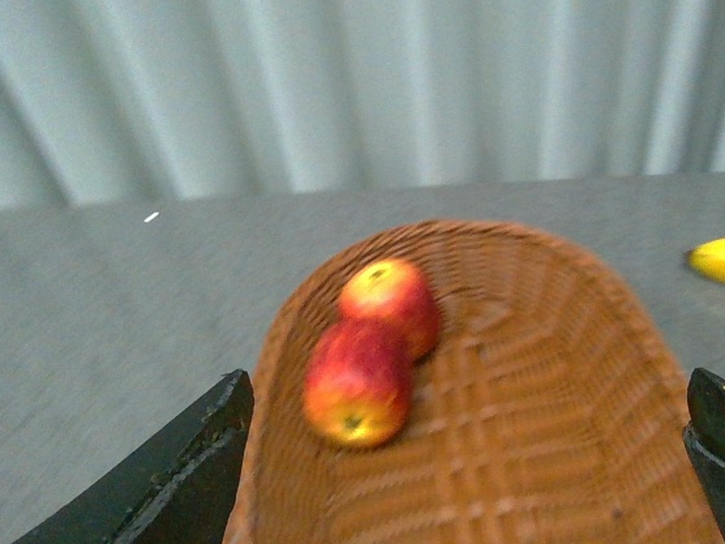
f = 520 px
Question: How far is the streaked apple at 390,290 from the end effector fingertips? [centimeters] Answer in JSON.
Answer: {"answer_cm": 23.8}

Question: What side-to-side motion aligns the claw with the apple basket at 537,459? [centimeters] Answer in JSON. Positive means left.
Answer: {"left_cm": -6.2}

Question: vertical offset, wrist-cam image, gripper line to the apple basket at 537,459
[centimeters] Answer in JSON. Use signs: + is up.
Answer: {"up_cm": -17.5}

